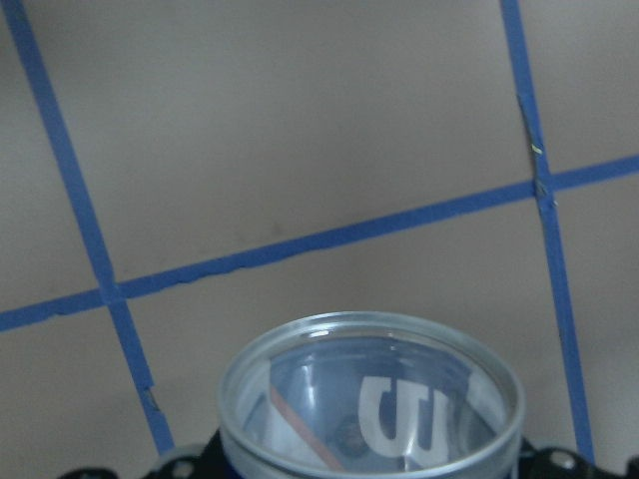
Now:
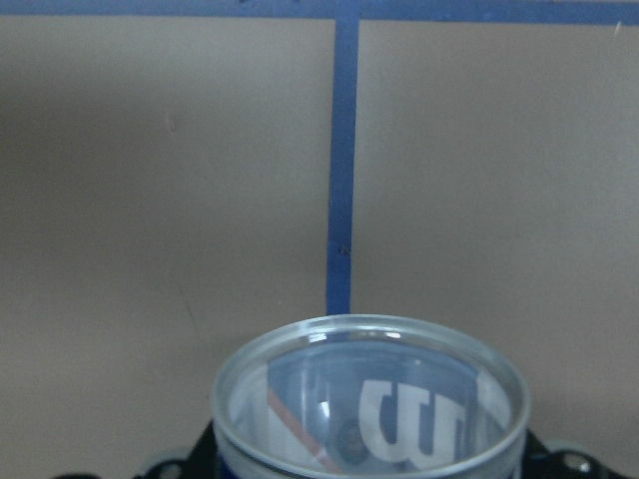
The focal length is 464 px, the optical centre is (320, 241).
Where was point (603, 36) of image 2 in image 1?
out of view
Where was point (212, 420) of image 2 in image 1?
on the gripper
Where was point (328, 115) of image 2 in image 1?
out of view
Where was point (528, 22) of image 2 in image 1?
out of view
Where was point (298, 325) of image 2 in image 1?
moved
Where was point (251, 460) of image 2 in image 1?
moved
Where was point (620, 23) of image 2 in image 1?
out of view
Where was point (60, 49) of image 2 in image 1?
out of view
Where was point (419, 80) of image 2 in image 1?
out of view
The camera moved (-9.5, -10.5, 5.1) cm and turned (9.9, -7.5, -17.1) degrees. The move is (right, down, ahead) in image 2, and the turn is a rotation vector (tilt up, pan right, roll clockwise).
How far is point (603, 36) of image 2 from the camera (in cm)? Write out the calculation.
Match in image 1: out of view, so can't triangulate
Depth ≈ 19.6 cm
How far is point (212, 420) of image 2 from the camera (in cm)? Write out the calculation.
Match in image 1: it moves with the camera, so can't triangulate
Depth ≈ 13.9 cm
